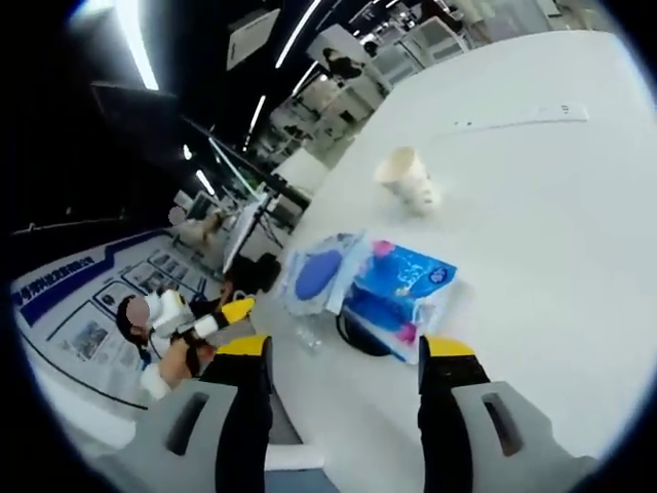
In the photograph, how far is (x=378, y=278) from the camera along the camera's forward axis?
0.804ft

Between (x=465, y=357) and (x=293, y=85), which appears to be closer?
(x=465, y=357)

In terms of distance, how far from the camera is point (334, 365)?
0.264 m

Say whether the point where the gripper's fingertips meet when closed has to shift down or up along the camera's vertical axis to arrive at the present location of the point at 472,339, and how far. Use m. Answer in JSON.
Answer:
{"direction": "down", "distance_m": 0.035}

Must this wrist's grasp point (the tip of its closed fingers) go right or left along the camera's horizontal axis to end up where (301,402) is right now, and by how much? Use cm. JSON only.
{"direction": "left", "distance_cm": 7.1}

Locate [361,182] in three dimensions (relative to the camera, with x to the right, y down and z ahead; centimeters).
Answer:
(5.2, -14.1, 51.2)

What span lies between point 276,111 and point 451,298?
18.071ft

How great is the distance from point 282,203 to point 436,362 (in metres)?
2.004

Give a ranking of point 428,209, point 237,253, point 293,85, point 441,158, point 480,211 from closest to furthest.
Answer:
point 480,211 < point 428,209 < point 441,158 < point 237,253 < point 293,85

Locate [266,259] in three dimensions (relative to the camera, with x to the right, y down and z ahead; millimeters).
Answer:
(-619, 156, 1749)

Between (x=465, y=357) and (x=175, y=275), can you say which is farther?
(x=175, y=275)

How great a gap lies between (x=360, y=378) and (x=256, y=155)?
5566 mm

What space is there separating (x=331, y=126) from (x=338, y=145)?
622 millimetres

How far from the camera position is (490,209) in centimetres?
21.1

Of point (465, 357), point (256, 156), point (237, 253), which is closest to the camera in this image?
point (465, 357)

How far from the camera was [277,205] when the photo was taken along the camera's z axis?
1923mm

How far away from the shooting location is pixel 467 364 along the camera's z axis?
68 millimetres

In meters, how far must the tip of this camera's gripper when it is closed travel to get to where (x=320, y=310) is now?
0.089

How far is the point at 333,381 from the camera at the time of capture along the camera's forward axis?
248 millimetres

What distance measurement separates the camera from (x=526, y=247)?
155 millimetres

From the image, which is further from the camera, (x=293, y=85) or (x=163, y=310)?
(x=293, y=85)

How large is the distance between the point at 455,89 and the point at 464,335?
22.63 inches

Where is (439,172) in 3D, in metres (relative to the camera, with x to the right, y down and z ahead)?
(0.162, -0.112, 0.315)

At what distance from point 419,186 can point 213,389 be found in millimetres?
276

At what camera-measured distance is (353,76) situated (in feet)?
8.997

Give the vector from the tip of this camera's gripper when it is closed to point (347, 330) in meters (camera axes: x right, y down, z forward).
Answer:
(-0.002, 0.064, 0.146)

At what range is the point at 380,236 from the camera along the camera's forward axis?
347mm
